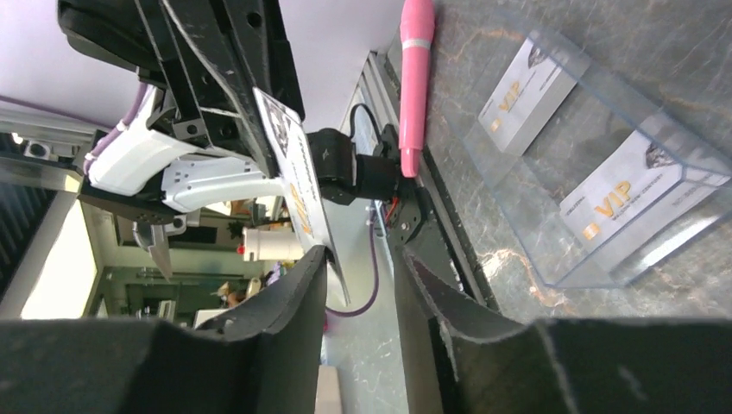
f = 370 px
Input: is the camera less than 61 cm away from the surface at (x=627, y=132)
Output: Yes
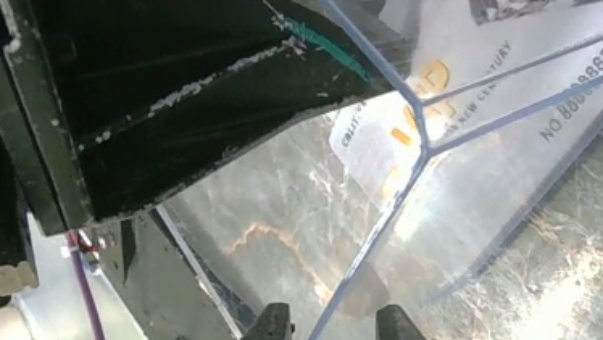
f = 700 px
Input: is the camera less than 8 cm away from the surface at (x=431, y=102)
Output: No
